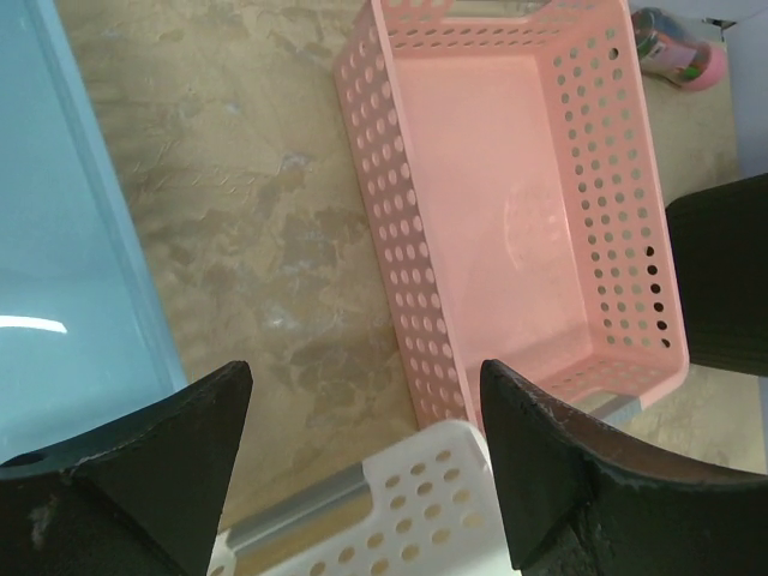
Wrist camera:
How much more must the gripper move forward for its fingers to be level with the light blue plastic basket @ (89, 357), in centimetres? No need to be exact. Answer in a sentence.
The along-axis distance from the fingertips to the light blue plastic basket @ (89, 357) works out to 6cm.

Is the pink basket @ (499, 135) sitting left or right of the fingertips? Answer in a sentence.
With the gripper as reference, the pink basket @ (499, 135) sits to the right.

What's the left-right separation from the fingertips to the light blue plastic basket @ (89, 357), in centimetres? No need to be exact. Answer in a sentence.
With respect to the gripper tips, the lateral displacement of the light blue plastic basket @ (89, 357) is 15cm left.

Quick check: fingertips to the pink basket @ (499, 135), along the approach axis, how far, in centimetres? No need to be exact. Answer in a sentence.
The gripper's remaining advance to be level with the pink basket @ (499, 135) is 27cm.

